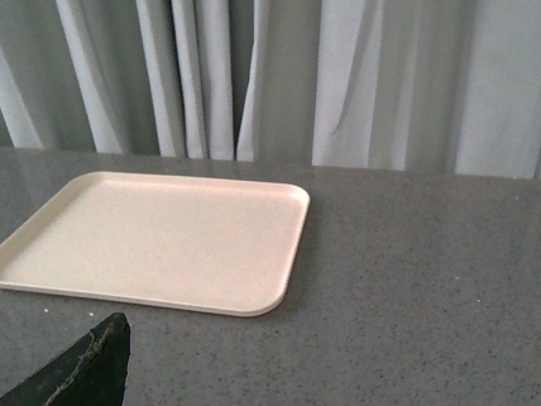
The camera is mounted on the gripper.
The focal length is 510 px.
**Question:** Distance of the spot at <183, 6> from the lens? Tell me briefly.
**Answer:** Close to 603 millimetres.

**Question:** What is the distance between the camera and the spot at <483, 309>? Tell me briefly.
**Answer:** Roughly 437 millimetres.

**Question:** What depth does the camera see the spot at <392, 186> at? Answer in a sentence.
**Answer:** Its depth is about 640 millimetres.

